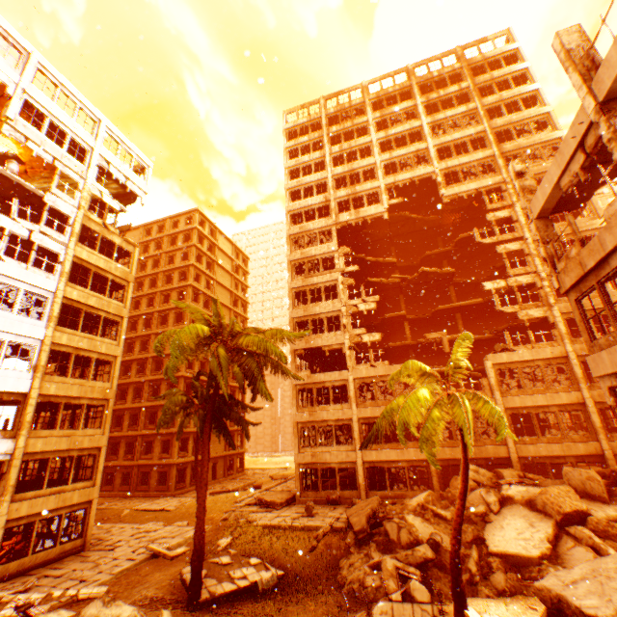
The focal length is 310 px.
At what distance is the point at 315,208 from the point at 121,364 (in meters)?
31.8

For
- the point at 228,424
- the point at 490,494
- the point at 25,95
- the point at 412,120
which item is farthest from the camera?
the point at 228,424

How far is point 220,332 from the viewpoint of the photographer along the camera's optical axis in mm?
15758

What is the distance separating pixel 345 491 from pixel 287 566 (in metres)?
9.22

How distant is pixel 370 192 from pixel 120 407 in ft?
125

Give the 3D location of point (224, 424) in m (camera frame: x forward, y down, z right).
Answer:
(15.52, 5.84, -4.24)

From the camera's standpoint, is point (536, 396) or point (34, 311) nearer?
point (536, 396)

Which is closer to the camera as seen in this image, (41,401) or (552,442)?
(41,401)

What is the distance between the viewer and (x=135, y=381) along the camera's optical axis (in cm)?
3816

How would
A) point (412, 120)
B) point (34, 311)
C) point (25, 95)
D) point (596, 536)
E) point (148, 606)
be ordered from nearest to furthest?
point (148, 606)
point (596, 536)
point (25, 95)
point (34, 311)
point (412, 120)

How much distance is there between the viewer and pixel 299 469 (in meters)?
24.0

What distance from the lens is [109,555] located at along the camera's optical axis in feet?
56.3

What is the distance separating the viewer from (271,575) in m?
12.7

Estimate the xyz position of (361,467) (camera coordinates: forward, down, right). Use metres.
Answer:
(22.48, 11.56, 3.83)

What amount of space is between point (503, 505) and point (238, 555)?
1368cm

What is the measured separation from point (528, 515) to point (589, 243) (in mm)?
12987

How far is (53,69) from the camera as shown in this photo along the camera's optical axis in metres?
21.4

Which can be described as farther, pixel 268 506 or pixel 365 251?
pixel 365 251

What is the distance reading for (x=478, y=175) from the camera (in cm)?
2723

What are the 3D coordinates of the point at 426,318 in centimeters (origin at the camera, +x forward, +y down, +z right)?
(3200, 105, 1225)

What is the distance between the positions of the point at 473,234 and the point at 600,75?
21335 millimetres

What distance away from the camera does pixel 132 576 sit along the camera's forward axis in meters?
14.7

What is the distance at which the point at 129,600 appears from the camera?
12.0 metres
